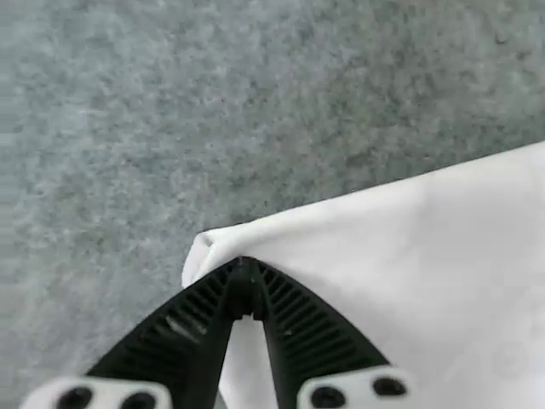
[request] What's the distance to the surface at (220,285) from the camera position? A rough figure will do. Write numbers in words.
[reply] eleven centimetres
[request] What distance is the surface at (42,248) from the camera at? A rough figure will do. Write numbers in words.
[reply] eleven centimetres
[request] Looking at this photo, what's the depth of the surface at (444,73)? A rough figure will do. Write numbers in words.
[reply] eleven centimetres
